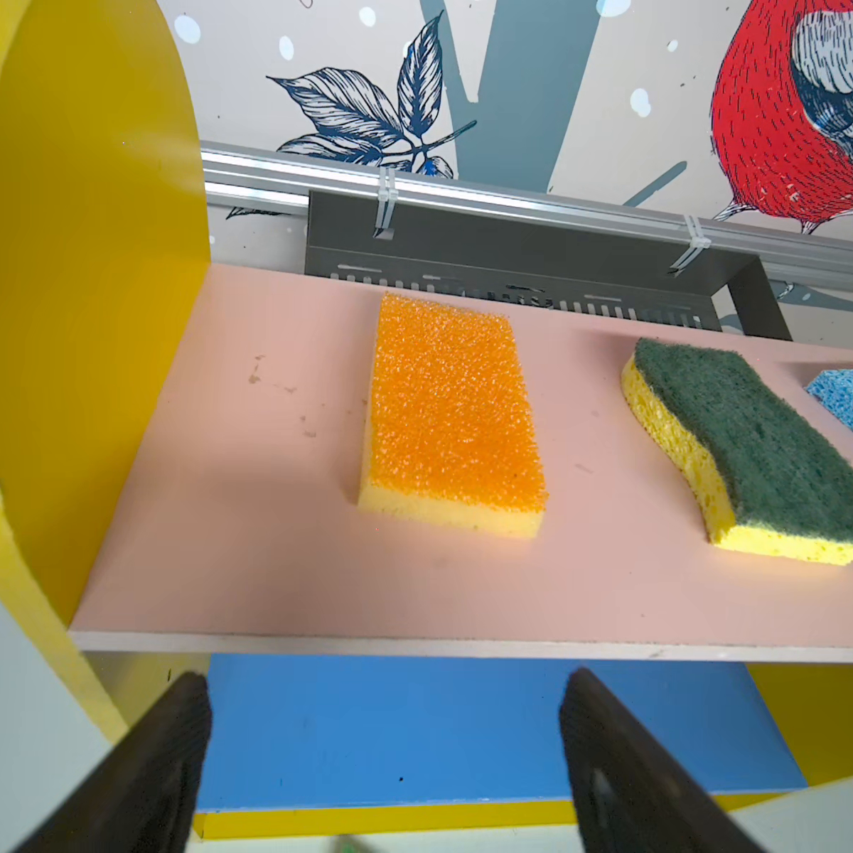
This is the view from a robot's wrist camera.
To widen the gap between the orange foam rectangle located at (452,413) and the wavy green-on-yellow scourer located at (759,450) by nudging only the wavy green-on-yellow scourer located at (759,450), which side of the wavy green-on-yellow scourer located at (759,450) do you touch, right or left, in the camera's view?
Left
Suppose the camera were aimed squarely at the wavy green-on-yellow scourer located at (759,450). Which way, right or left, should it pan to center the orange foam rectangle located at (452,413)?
Left
